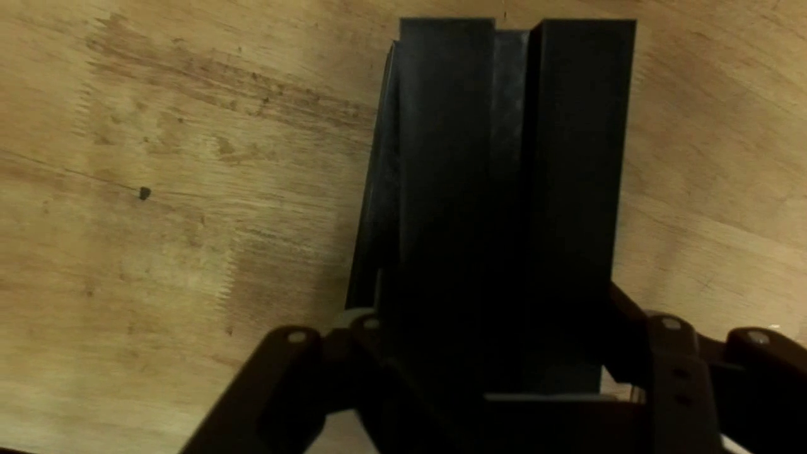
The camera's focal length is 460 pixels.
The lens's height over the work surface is 9.0 inches.
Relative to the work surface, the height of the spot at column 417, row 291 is 3.7 inches.
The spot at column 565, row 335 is 3.8 inches above the work surface.
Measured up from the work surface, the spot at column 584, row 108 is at 3.9 inches.
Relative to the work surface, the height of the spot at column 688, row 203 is 0.0 inches.
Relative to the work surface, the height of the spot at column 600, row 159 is 3.9 inches.
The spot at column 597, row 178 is 3.9 inches above the work surface.
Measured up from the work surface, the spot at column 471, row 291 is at 3.7 inches.
